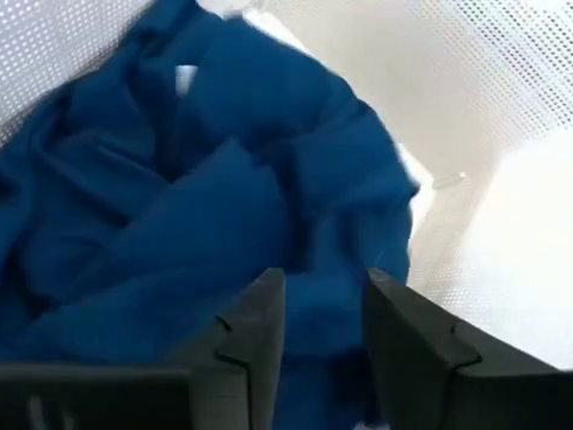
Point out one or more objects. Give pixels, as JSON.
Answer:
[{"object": "rumpled cloth", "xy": [164, 204]}]

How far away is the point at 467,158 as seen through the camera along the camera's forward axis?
1.160 ft

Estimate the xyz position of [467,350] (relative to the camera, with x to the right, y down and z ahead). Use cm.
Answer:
(2.9, 2.2, 6.2)

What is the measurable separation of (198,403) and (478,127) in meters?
0.348

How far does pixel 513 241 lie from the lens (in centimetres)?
27.6

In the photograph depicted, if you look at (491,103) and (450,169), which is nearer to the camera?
(491,103)

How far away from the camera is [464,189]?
356mm

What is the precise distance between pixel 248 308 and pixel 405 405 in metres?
0.036

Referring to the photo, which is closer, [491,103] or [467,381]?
[467,381]

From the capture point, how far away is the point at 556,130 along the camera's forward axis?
0.296 m

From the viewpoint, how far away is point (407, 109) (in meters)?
0.355

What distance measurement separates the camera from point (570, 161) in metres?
0.282

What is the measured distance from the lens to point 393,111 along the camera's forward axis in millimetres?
366

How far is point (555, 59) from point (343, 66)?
16.6 cm

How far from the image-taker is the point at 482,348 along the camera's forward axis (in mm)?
63

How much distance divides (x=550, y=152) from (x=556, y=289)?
0.125 metres

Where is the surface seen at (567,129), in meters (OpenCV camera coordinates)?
(0.209, -0.063, 0.291)

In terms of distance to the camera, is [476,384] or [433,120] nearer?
[476,384]
